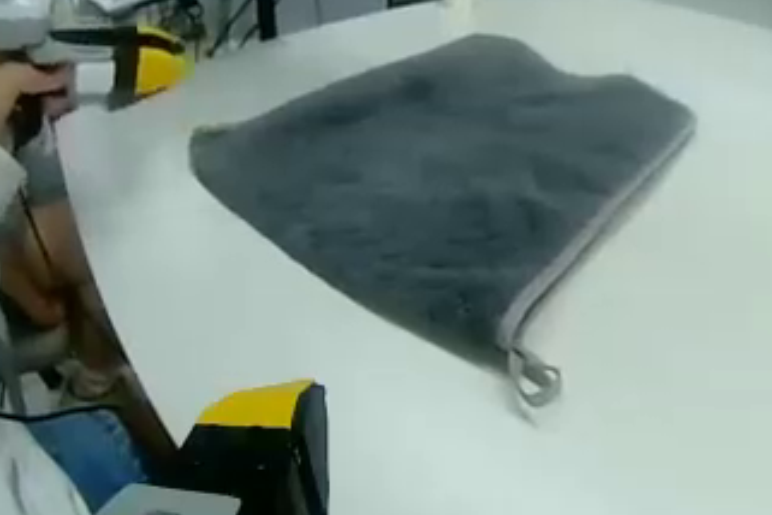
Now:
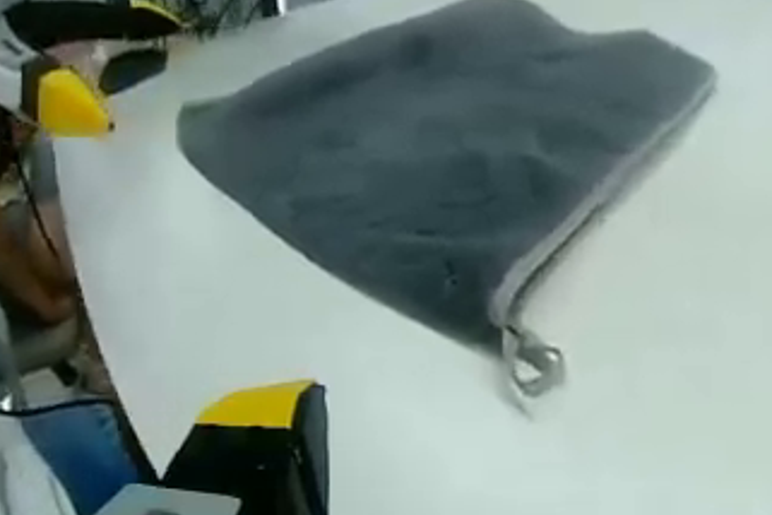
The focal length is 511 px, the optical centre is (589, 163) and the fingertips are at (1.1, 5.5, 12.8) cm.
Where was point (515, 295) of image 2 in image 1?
[519, 322]
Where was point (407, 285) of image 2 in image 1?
[420, 310]
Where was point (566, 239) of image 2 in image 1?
[563, 271]
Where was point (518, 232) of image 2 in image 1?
[518, 265]
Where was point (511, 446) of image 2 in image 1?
[516, 457]
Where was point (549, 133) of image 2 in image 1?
[543, 174]
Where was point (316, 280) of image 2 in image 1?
[331, 301]
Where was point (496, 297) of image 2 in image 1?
[503, 323]
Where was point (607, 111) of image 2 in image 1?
[595, 154]
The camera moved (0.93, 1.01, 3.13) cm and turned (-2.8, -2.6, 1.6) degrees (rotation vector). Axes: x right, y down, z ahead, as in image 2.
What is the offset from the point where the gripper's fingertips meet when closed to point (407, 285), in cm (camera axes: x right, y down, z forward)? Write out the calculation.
Same point in image 1: (420, 310)
Lens distortion: large, but it mostly cancels out here
With the camera's turn undone = (420, 310) rotated by (2.8, 2.6, -1.6) degrees = (451, 286)
Parallax in x = 451 - 407 = 44 px
Pixels from centre = 451 - 589 = -138 px
Depth = (focal length × move right - pixels from centre × move ahead) / parallax = (511 × 0.93 - (-138) × 3.13) / 44 = (475.23 - (-431.94)) / 44 = 907.17 / 44 = 20.6 cm
Right of the camera ≈ -7.9 cm
Down from the camera ≈ 5.3 cm
From the fingertips = (right, down, depth) - fingertips = (-7.9, 5.3, 20.6) - (1.1, 5.5, 12.8) = (-9.0, -0.2, 7.8) cm
Would the fingertips close on that exact spot? no
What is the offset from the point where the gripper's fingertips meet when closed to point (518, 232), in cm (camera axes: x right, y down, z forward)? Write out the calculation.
Same point in image 1: (518, 265)
Lens distortion: small
With the camera's turn undone = (518, 265) rotated by (2.8, 2.6, -1.6) degrees = (544, 240)
Parallax in x = 544 - 518 = 26 px
Pixels from centre = 544 - 589 = -45 px
Depth = (focal length × move right - pixels from centre × move ahead) / parallax = (511 × 0.93 - (-45) × 3.13) / 26 = (475.23 - (-140.85)) / 26 = 616.08 / 26 = 23.7 cm
Right of the camera = (x - centre x) × depth / focal length = (518 - 589) × 23.7 / 511 = -3.3 cm
Down from the camera = (y - centre y) × depth / focal length = (232 - 163) × 23.7 / 511 = 3.2 cm
From the fingertips = (right, down, depth) - fingertips = (-3.3, 3.2, 23.7) - (1.1, 5.5, 12.8) = (-4.4, -2.3, 10.9) cm
Would the fingertips close on that exact spot? no
